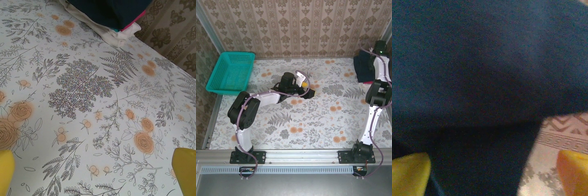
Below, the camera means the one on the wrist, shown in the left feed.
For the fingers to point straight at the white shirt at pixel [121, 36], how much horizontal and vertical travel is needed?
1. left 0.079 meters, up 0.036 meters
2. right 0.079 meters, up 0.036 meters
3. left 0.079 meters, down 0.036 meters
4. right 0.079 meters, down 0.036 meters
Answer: 2.
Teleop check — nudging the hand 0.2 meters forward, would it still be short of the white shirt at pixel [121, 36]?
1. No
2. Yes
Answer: 2.
